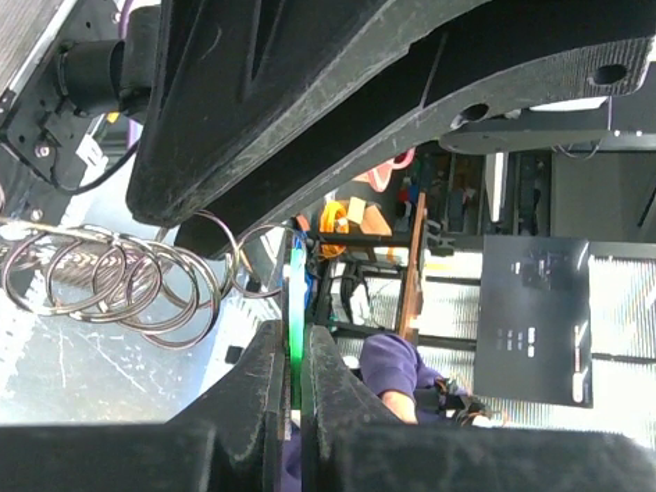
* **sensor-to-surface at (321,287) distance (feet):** 12
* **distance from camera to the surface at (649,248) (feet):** 12
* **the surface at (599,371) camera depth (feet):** 11
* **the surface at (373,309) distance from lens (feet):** 12
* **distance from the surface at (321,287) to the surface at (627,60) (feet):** 12
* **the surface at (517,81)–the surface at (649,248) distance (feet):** 14
